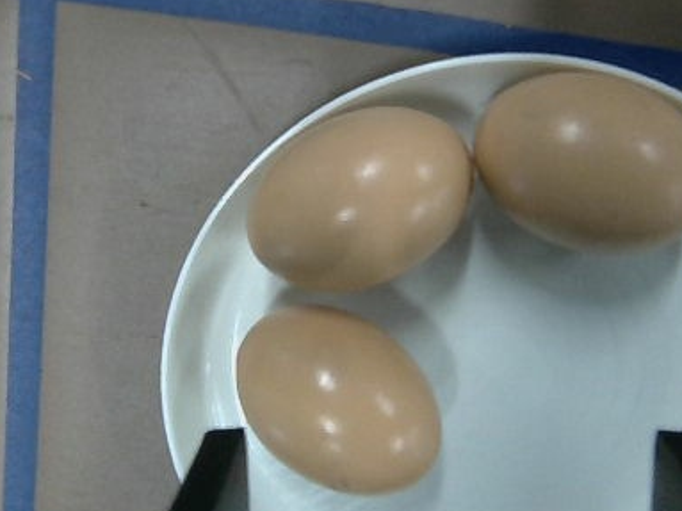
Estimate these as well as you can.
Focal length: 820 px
Between the spot at [250, 64] and the spot at [95, 397], which is nearer the lens?
A. the spot at [250, 64]
B. the spot at [95, 397]
A
Estimate, in the real 3D scene, the distance from the spot at [22, 251] to the spot at [95, 397].
A. 2.8 centimeters
B. 4.9 centimeters
B
Estimate the true distance between the spot at [184, 16] and the spot at [250, 64].
A. 2.1 centimeters
B. 1.1 centimeters
A
